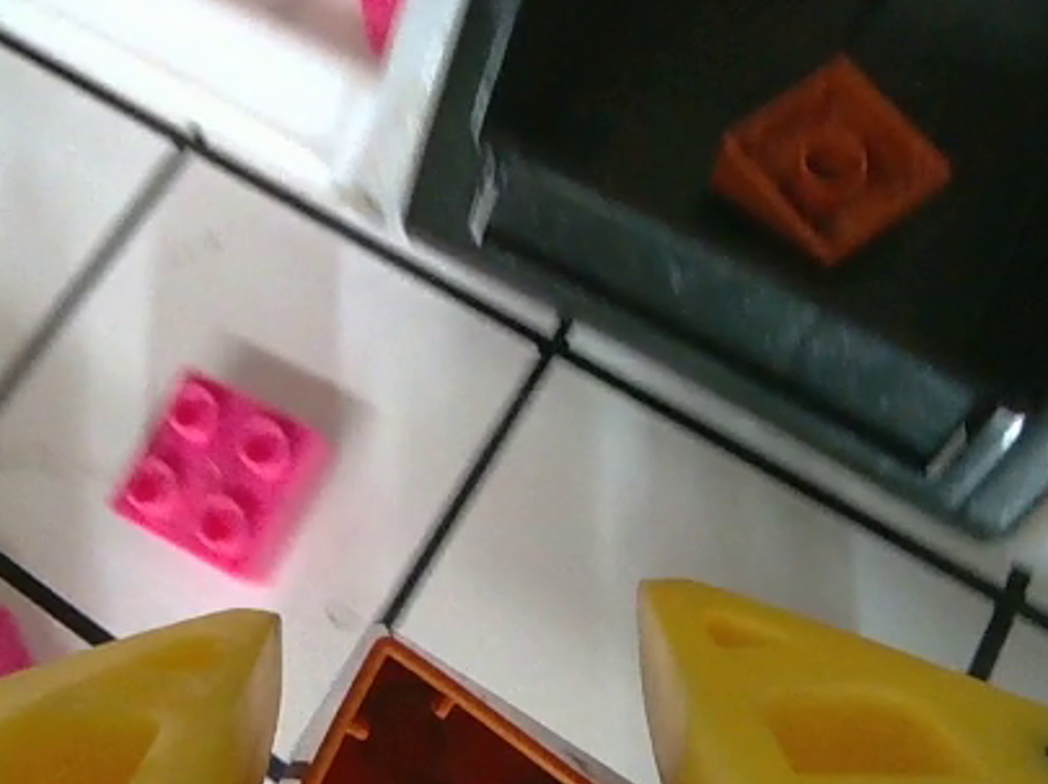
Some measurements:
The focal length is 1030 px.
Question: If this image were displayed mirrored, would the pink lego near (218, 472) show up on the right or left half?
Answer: Right.

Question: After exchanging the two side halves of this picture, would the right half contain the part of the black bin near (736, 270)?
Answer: No.

